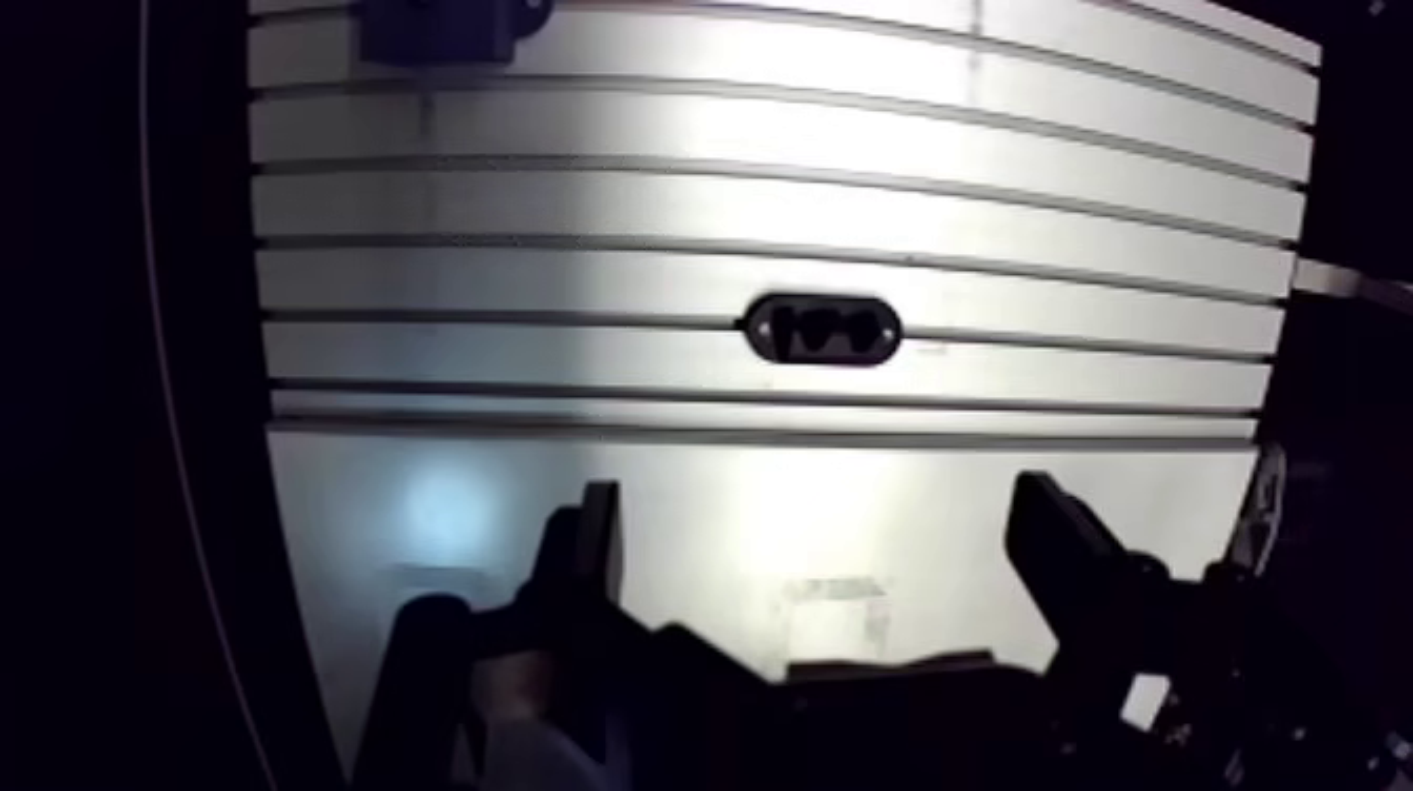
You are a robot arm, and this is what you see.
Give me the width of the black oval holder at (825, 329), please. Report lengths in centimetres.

around 4.5 cm

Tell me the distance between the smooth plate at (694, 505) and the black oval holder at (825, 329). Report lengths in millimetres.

around 153 mm

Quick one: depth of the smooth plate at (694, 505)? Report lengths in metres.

around 0.556 m

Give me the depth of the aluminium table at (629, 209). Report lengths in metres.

around 0.488 m

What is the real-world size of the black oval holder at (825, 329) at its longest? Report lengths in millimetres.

around 108 mm

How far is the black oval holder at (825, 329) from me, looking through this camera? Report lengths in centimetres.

around 50.2 cm

